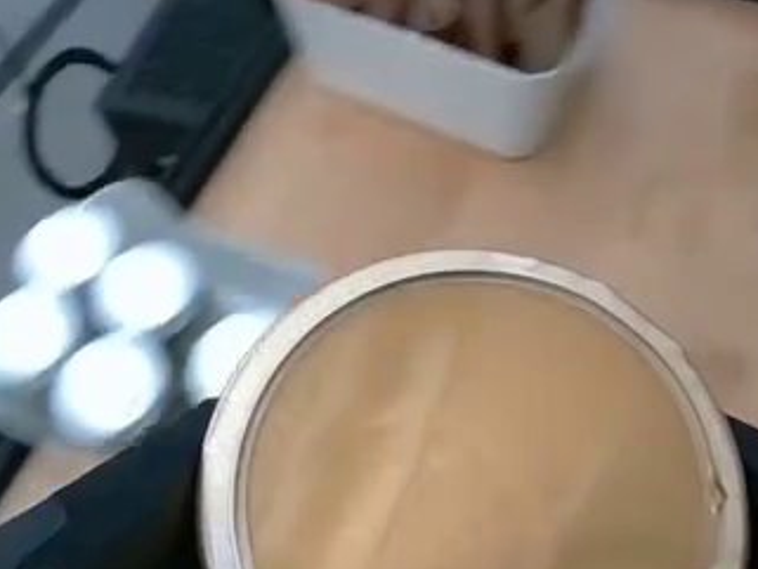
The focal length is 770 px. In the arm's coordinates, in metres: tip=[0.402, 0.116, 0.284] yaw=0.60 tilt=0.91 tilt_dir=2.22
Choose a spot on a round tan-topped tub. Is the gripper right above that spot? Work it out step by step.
Round tan-topped tub: at (466, 496)
Spot straight below the gripper: (445, 445)
Gap right in the image ≈ 0.002 m
Gap up in the image ≈ -0.013 m
Image right, in the arm's axes = (cos(yaw), sin(yaw)) = (cos(0.60), sin(0.60)) = (0.825, 0.565)
Image up, in the arm's axes = (-sin(yaw), cos(yaw)) = (-0.565, 0.825)
Move = gap right · image right + gap up · image up = 0.002 · (0.825, 0.565) + (-0.013) · (-0.565, 0.825) = (0.009, -0.010) m
New position = tip + move = (0.402, 0.116) + (0.009, -0.010) = (0.411, 0.106) m
Distance to move = √(0.009² + (-0.010)²) = 0.013 m
Lined up (within 0.02 m)? 0.013 < 0.02, so yes
